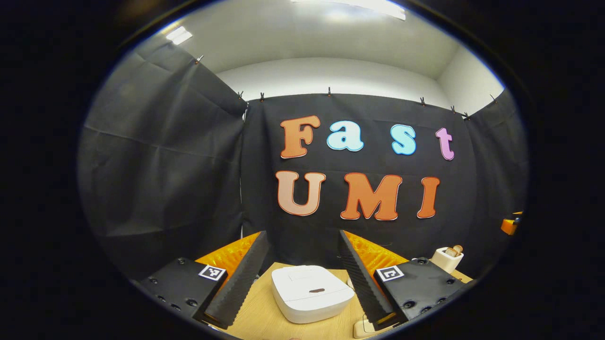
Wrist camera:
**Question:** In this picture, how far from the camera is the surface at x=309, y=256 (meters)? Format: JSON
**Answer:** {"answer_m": 0.810}

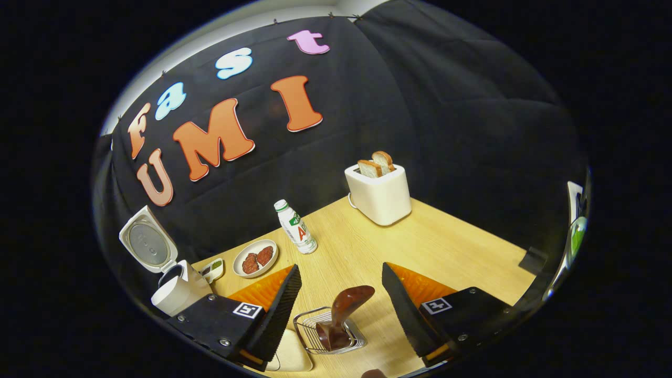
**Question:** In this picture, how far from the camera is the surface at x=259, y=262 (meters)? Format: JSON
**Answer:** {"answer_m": 0.449}

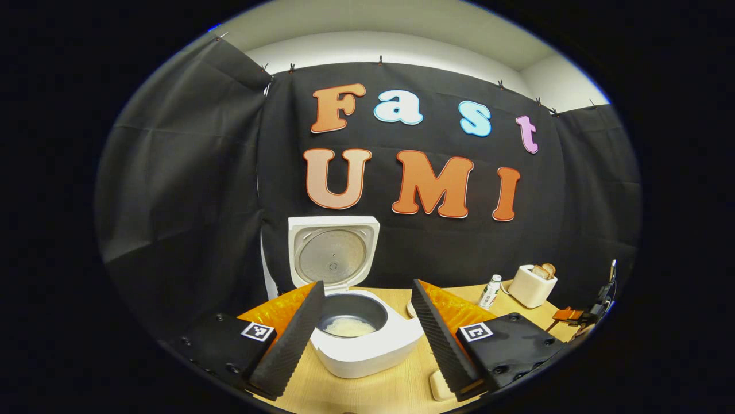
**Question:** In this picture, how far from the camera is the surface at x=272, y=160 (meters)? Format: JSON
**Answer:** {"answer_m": 0.789}

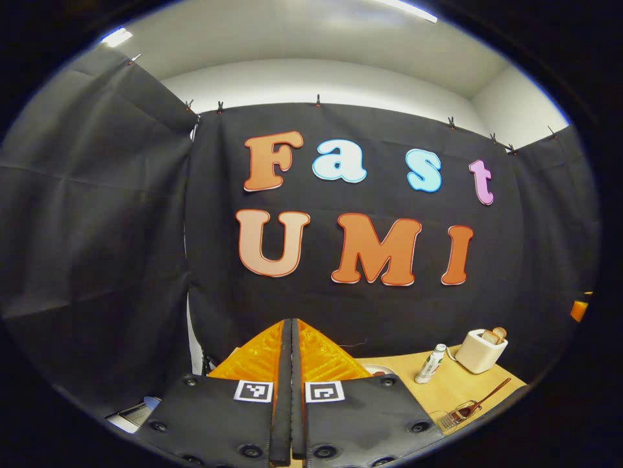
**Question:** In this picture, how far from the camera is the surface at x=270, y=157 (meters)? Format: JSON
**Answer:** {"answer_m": 0.825}

